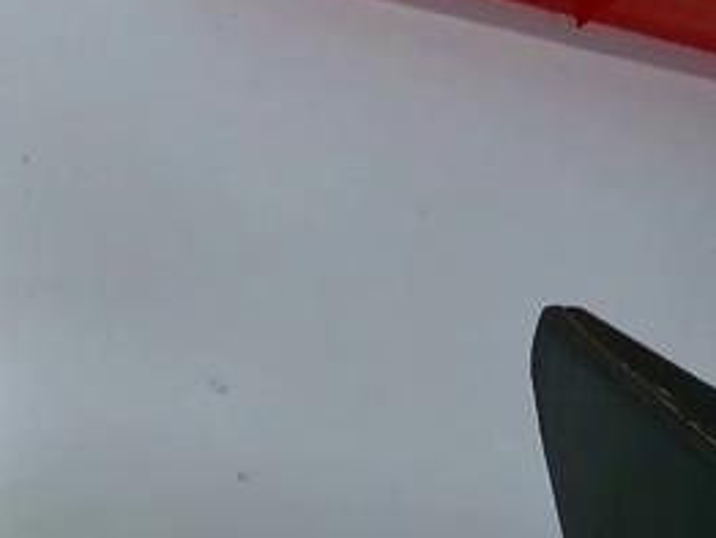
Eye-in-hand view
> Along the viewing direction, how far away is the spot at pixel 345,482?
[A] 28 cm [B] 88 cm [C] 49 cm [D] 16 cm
[C]
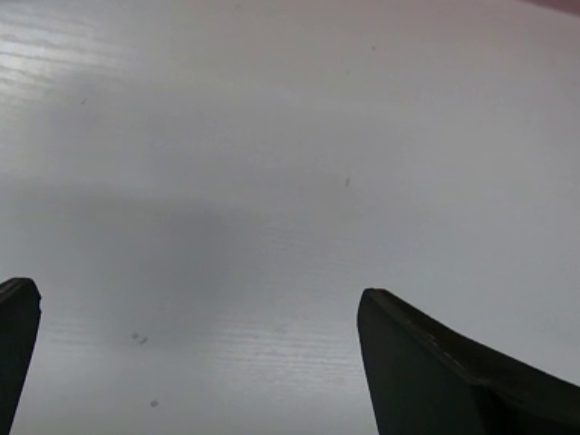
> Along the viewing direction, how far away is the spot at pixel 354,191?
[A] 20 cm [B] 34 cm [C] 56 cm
[B]
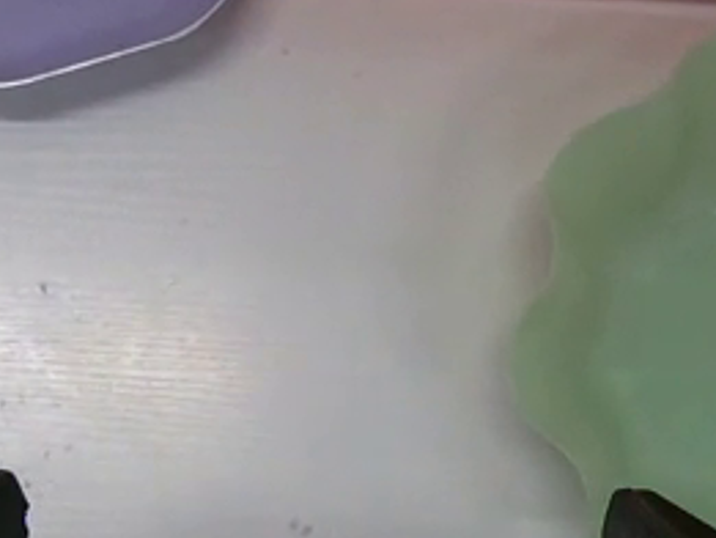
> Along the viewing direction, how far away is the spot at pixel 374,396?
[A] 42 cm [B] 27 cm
[A]
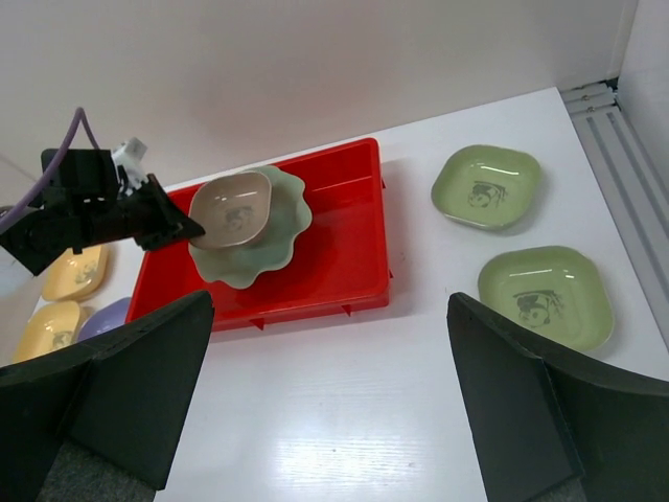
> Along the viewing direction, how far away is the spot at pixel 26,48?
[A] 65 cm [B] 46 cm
[A]
